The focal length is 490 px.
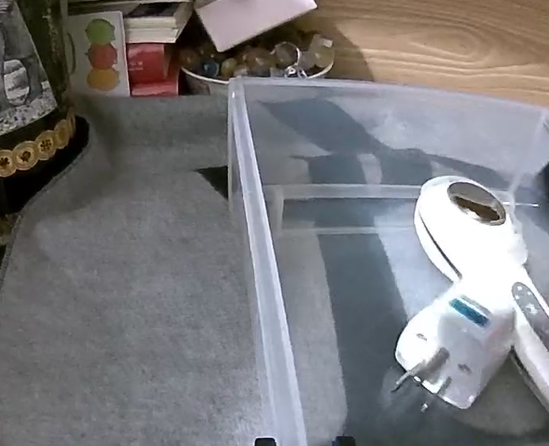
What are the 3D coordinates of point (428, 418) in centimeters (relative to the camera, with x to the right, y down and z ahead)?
(5.8, 7.2, 16.6)

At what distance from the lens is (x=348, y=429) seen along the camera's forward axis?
16.1cm

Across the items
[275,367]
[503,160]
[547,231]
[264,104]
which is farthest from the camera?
[547,231]

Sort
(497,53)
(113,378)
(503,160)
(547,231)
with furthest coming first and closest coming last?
1. (497,53)
2. (547,231)
3. (503,160)
4. (113,378)

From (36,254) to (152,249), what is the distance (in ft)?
0.189

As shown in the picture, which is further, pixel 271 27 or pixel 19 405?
pixel 271 27

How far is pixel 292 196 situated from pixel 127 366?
11.6cm

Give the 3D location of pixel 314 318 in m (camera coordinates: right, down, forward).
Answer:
(0.017, 0.040, 0.201)

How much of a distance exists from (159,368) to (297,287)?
0.071m

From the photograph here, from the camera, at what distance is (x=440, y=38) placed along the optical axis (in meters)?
0.395

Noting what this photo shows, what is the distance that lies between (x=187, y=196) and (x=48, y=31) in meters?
0.114

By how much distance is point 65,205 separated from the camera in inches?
9.17

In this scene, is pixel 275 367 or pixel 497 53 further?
pixel 497 53

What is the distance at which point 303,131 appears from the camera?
221 millimetres

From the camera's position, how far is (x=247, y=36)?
30.6cm

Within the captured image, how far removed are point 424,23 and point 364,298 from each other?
0.286 m

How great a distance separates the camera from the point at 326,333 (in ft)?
0.640

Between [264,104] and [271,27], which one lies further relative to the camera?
[271,27]

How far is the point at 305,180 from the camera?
23.9cm

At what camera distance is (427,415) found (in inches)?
6.55

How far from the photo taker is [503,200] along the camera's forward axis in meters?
0.250

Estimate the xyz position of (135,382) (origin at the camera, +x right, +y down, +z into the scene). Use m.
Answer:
(-0.054, 0.059, 0.173)

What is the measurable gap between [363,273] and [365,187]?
0.156ft
